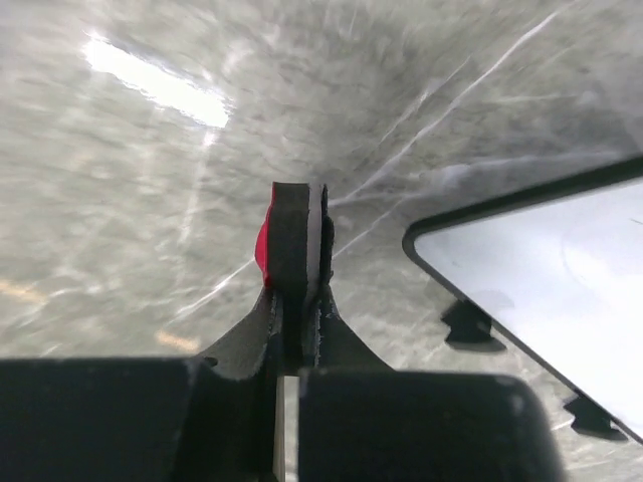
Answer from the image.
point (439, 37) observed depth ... 15.6 cm
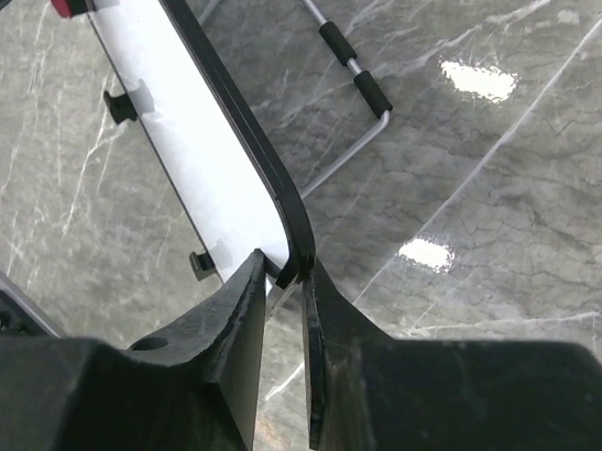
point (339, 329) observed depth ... 8.2 cm
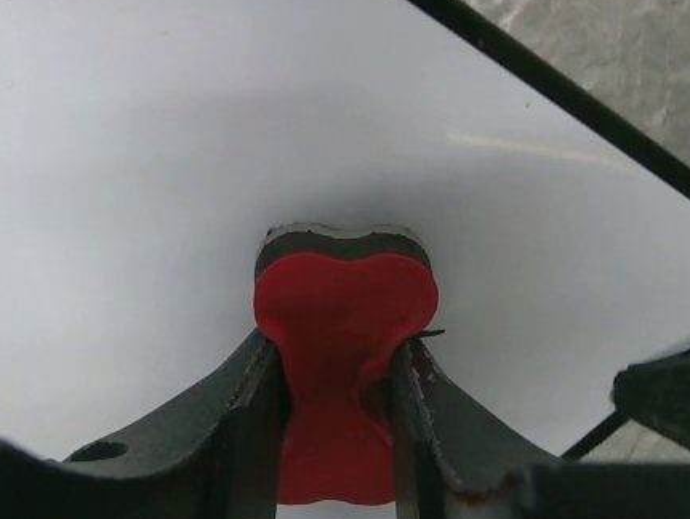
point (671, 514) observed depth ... 3.2 cm
